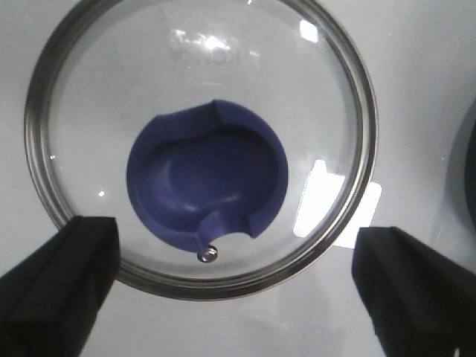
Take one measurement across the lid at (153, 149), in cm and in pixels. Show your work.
Real span: about 18.2 cm
Edge pixels: (27, 149), (374, 149)
Span in pixels = 374 - 27 = 347 px
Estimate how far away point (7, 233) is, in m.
0.20
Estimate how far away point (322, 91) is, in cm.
19.3
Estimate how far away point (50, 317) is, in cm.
6.8
